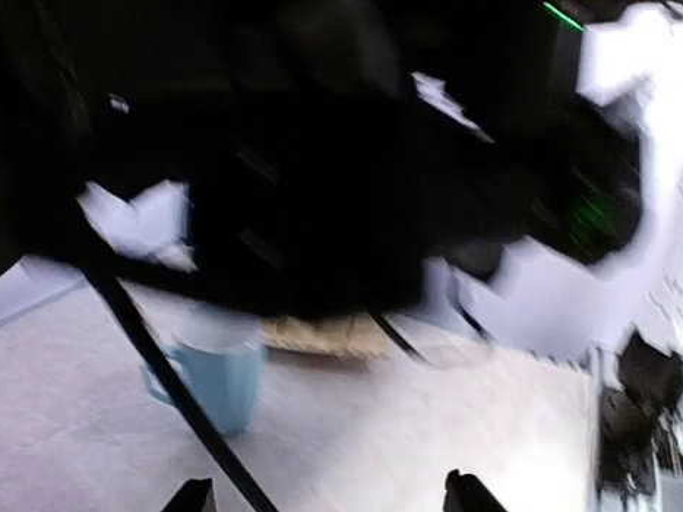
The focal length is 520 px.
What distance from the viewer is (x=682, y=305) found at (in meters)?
0.41

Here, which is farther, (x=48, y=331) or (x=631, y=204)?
(x=48, y=331)

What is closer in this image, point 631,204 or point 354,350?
point 631,204

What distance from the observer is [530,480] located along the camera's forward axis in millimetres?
460

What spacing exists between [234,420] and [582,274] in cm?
52.8

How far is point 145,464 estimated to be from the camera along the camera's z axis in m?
0.42

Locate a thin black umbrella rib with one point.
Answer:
(195, 423)

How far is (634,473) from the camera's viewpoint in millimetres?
448

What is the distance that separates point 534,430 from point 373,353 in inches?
8.33

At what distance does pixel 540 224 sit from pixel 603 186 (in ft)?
0.10

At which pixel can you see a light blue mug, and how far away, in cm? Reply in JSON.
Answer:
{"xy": [214, 384], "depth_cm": 43.9}

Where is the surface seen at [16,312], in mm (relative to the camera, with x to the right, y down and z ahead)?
(-450, 81, 618)

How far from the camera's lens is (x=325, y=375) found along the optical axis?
1.947ft

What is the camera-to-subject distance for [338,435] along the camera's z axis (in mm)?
501

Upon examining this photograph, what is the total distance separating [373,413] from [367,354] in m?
0.09

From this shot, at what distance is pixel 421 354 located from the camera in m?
0.66

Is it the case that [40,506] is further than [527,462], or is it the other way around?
[527,462]

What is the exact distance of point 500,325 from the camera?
0.78m

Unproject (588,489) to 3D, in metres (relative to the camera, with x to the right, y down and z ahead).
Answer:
(0.251, 0.236, 0.447)
